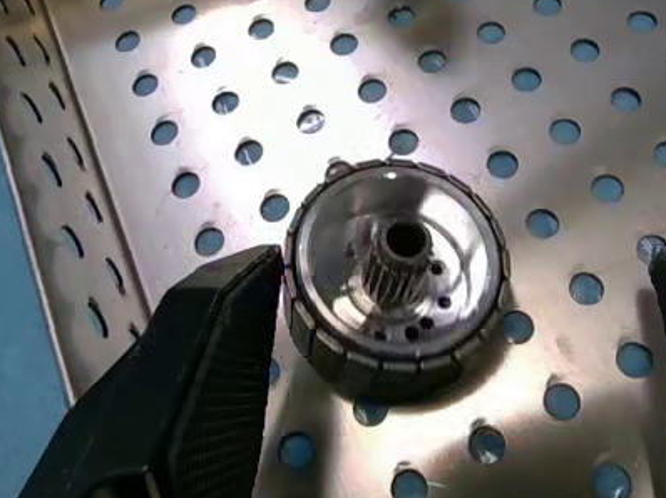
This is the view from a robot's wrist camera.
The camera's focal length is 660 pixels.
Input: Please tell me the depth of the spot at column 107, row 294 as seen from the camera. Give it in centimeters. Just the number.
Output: 11.9
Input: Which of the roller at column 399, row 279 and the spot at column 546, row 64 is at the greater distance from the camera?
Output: spot at column 546, row 64
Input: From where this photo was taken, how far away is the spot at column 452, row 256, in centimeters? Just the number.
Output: 10.3
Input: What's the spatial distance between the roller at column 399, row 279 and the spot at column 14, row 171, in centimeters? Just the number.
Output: 6.3
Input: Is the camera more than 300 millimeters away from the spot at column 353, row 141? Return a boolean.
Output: False
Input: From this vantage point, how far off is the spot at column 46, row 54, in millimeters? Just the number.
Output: 147
